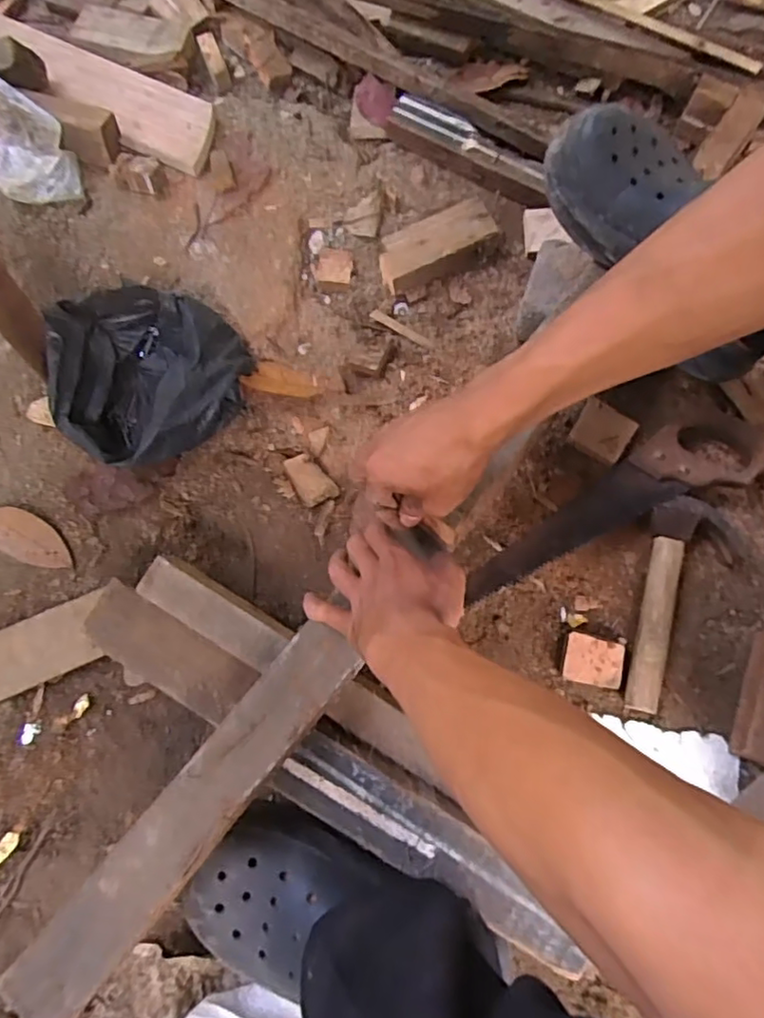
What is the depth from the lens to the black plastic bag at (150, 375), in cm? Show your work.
Edges: (47, 367), (255, 367)
Real span parallel to the image plane ≈ 22.0 cm
Span in the image = 255 - 47 = 208 px
Focal length ≈ 620 px
Depth = focal length × real span / span in the image = 620 × 22.0 / 208 = 65.6 cm
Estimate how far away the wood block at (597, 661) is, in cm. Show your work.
Edges: (564, 654), (623, 667)
Real span parallel to the image plane ≈ 5.9 cm
Span in the image = √((623 - 564)² + (667 - 654)²) = 60 px
Depth = focal length × real span / span in the image = 620 × 5.9 / 60 = 61.0 cm
